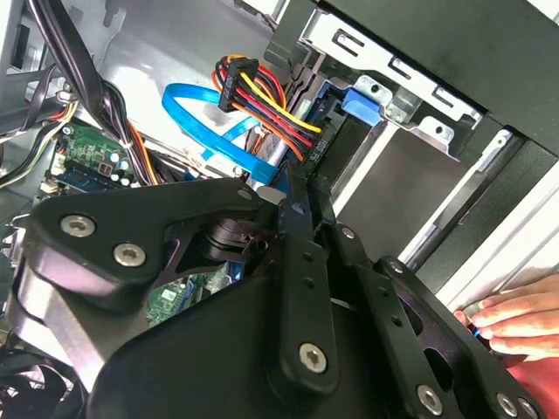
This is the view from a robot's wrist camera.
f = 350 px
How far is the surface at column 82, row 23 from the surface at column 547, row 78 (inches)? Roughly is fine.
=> About 10 inches apart.
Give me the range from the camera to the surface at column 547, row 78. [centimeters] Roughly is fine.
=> The surface at column 547, row 78 sits about 13 centimeters away.
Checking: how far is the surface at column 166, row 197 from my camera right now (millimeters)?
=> Approximately 95 millimeters.
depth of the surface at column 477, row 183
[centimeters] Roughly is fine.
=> Looks like 15 centimeters.
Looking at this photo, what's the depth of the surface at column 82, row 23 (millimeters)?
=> I'd say 219 millimeters.
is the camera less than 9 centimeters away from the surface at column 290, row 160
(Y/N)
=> N
